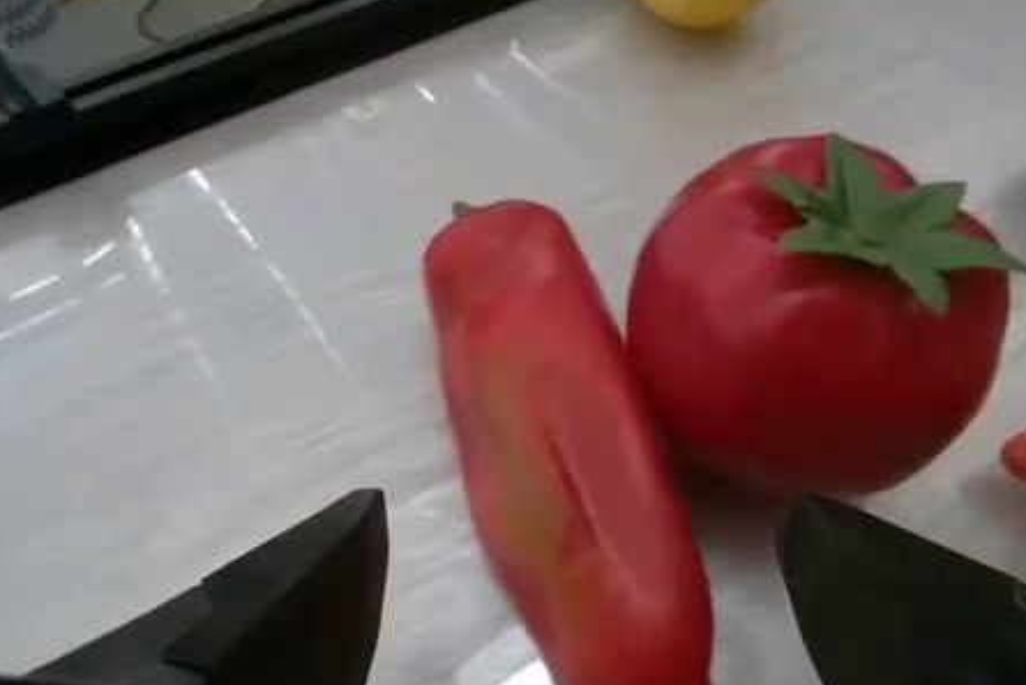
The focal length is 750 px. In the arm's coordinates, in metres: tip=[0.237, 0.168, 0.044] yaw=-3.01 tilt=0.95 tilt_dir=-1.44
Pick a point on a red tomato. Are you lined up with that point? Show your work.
Red tomato: at (819, 310)
Going straight down, the gripper lands at: (571, 595)
Error right in the picture ~ 0.040 m
Error up in the picture ~ 0.034 m
Picture right, in the arm's axes = (cos(yaw), sin(yaw)) = (cos(-3.01), sin(-3.01)) = (-0.991, -0.131)
Picture up, in the arm's axes = (-sin(yaw), cos(yaw)) = (0.131, -0.991)
Move = error right * picture right + error up * picture up = 0.040 * (-0.991, -0.131) + 0.034 * (0.131, -0.991) = (-0.035, -0.039) m
Goal = tip + move = (0.237, 0.168) + (-0.035, -0.039) = (0.202, 0.129) m
Length of the move = sqrt((-0.035)**2 + (-0.039)**2) = 0.052 m
Lined up (within 0.02 m)? 0.052 >= 0.02, so no
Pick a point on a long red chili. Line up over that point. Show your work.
Long red chili: at (566, 483)
Going straight down, the gripper lands at: (571, 595)
Error right in the picture ~ 0.000 m
Error up in the picture ~ 0.019 m
Picture right, in the arm's axes = (cos(yaw), sin(yaw)) = (cos(-3.01), sin(-3.01)) = (-0.991, -0.131)
Picture up, in the arm's axes = (-sin(yaw), cos(yaw)) = (0.131, -0.991)
Move = error right * picture right + error up * picture up = 0.000 * (-0.991, -0.131) + 0.019 * (0.131, -0.991) = (0.002, -0.019) m
Goal = tip + move = (0.237, 0.168) + (0.002, -0.019) = (0.239, 0.149) m
Length of the move = sqrt(0.002**2 + (-0.019)**2) = 0.019 m
Lined up to begin with (within 0.02 m)? 0.019 < 0.02, so yes
